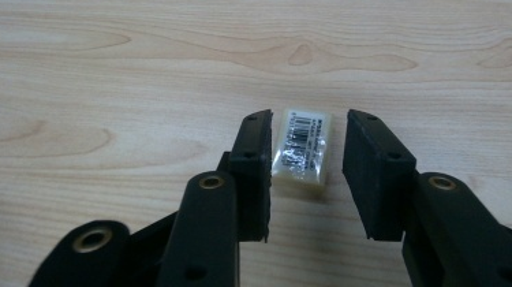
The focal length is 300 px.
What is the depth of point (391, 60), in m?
0.151
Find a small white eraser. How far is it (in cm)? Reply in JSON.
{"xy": [301, 155], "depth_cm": 11.9}
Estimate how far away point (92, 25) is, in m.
0.188
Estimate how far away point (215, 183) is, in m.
0.073
